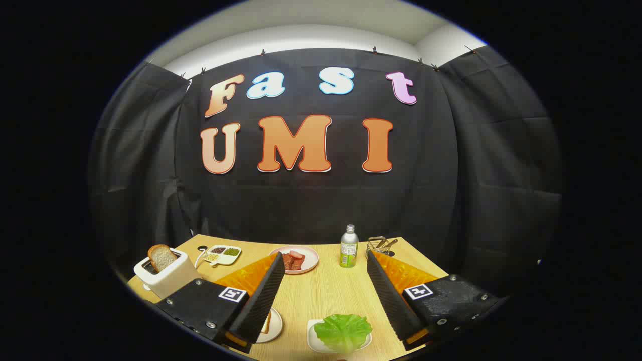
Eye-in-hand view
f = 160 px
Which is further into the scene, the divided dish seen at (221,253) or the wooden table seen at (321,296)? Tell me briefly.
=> My answer is the divided dish.
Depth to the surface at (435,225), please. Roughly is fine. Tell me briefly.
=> The camera is 31 inches from the surface at (435,225).
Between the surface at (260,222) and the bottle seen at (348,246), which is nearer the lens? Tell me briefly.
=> The bottle seen at (348,246), it seems.
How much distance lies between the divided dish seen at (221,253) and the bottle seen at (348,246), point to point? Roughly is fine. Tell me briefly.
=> Approximately 21 inches.
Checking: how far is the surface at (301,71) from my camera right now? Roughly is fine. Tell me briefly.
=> Depth: 28 inches.
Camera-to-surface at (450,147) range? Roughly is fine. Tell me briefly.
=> It's about 29 inches away.
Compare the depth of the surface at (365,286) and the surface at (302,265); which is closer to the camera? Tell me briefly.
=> The surface at (365,286) is nearer the lens.
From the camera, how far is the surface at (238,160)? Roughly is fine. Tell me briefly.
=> That's 32 inches.
